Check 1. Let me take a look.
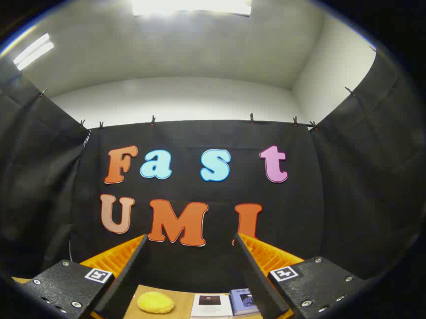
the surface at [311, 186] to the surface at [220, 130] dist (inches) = 29.5
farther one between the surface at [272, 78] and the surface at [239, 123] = surface at [272, 78]
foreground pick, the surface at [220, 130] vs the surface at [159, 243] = surface at [159, 243]
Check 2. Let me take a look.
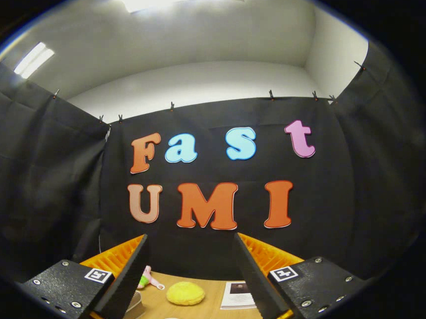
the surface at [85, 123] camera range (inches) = 44.7
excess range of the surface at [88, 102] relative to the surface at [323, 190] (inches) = 64.7
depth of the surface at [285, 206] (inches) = 30.6
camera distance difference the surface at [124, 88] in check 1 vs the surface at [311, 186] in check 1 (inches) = 53.2
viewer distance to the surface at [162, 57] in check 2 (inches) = 79.2
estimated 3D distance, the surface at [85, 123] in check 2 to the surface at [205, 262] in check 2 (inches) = 64.1
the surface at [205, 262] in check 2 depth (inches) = 30.1
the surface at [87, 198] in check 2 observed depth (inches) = 38.2
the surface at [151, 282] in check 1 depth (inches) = 26.2
